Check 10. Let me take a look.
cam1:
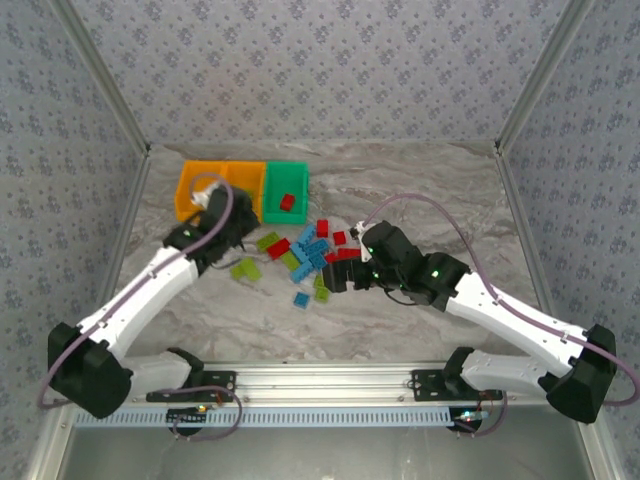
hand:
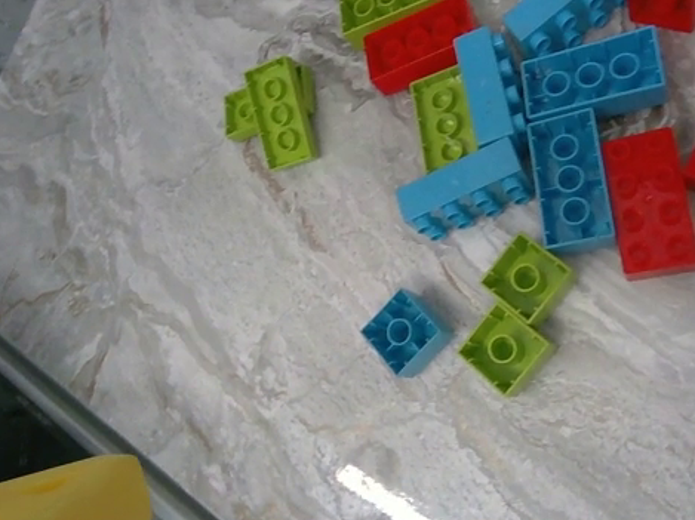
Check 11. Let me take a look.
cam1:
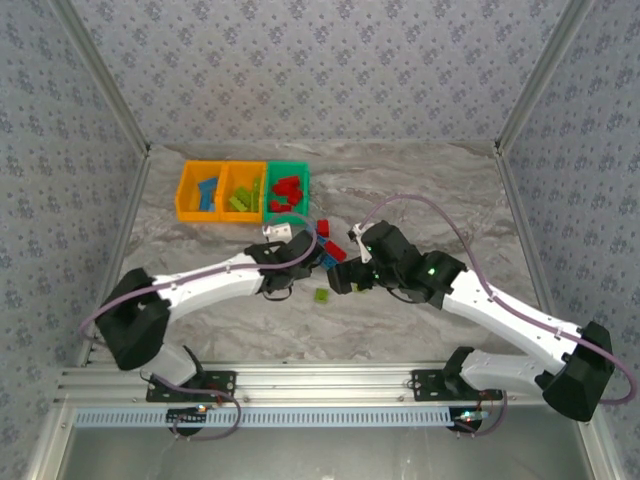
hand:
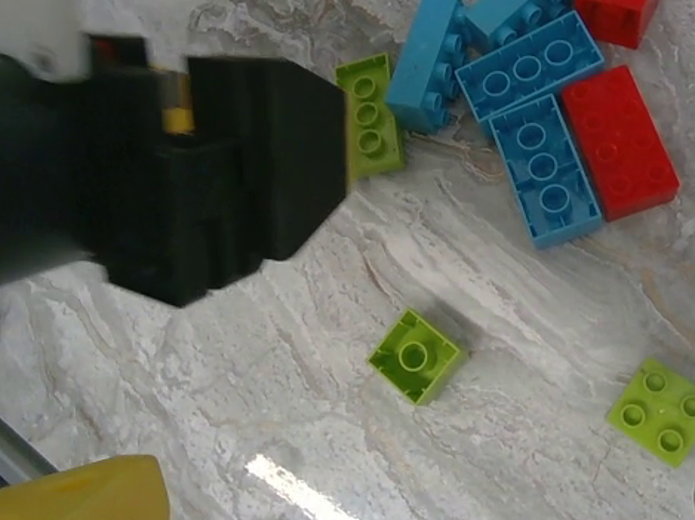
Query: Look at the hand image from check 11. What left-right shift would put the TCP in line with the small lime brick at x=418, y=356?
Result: 0.3 cm to the left
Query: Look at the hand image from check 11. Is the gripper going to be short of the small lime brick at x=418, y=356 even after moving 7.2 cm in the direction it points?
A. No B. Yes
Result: B
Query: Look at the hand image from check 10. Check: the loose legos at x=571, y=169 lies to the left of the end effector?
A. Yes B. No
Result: B
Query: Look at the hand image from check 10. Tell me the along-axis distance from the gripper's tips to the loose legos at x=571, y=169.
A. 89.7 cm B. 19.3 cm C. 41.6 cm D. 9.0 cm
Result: B
